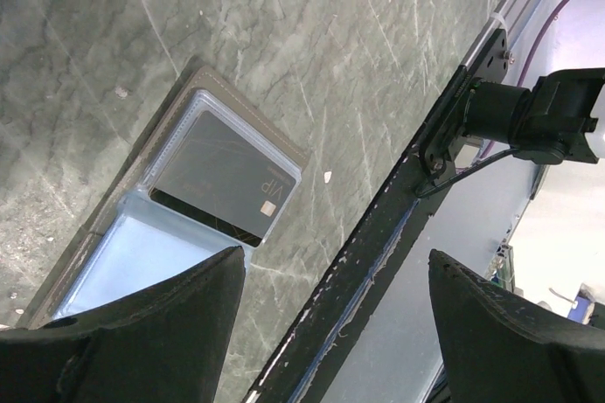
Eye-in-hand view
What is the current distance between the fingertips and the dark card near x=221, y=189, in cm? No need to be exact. Distance is 10 centimeters.
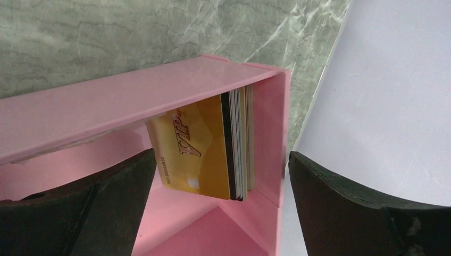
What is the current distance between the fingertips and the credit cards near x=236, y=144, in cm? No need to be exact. Distance is 2 centimeters.
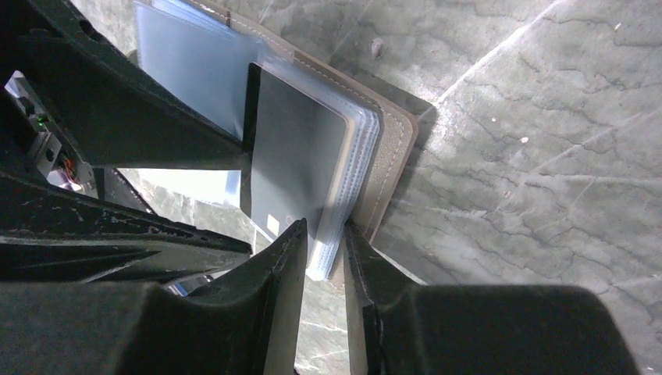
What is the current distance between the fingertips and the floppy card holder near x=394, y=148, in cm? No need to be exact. Distance is 5 centimeters.
